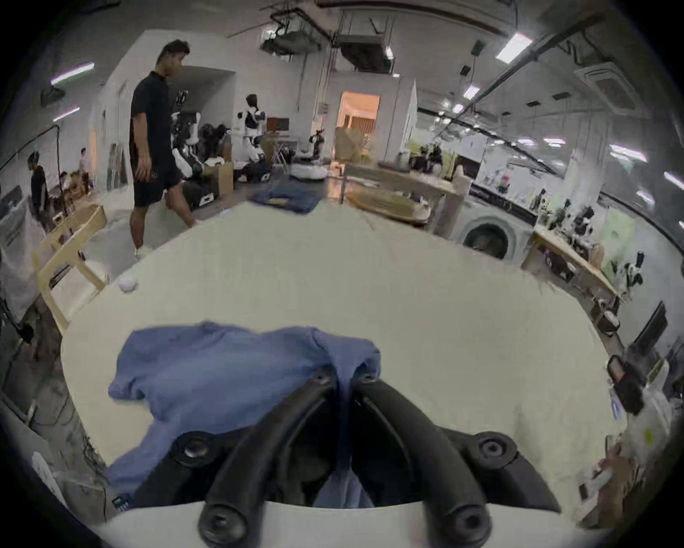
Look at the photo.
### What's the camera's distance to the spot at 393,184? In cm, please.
Maybe 131.4 centimetres.

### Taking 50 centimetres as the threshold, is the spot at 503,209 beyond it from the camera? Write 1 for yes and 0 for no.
1

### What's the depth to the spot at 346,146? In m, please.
The depth is 1.207 metres.

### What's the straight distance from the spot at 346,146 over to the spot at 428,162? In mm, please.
Just about 1541 millimetres.

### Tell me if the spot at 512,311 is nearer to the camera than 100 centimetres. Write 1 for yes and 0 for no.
1

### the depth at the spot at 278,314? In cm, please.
37.4 centimetres.

